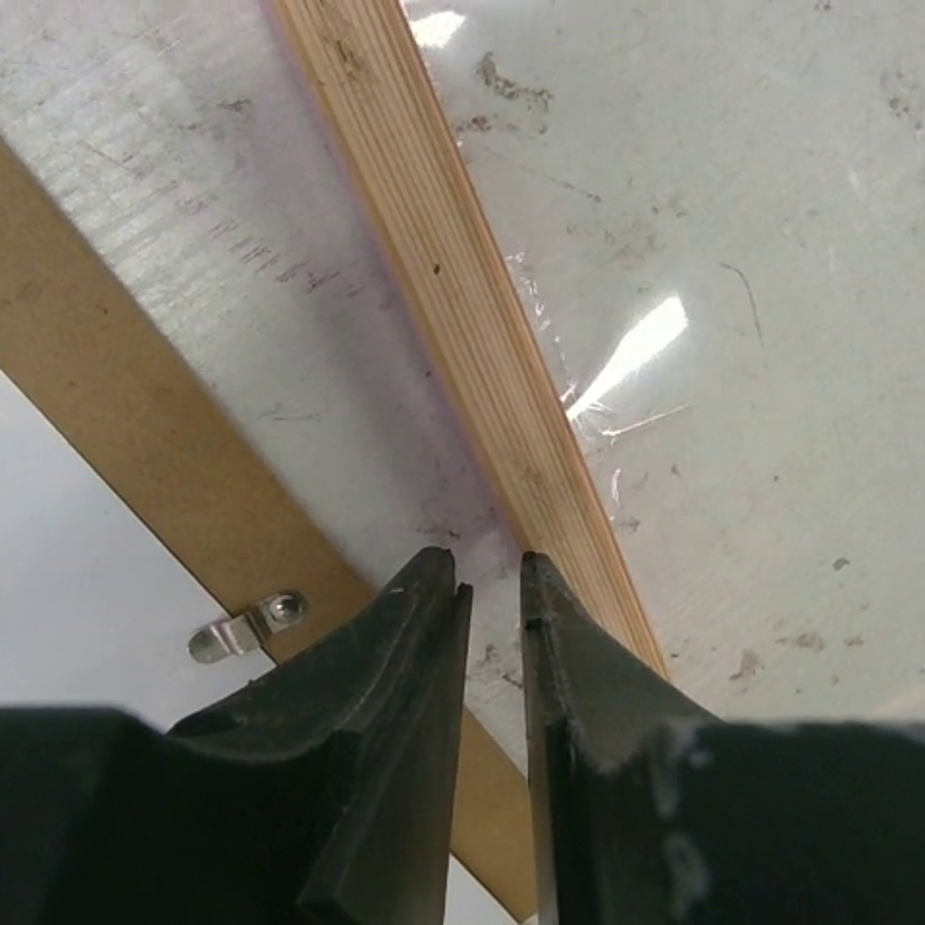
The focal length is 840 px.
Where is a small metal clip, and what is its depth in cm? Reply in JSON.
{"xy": [234, 634], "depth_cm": 16.0}
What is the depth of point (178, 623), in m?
0.158
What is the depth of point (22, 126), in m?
0.129
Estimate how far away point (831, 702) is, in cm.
20.8
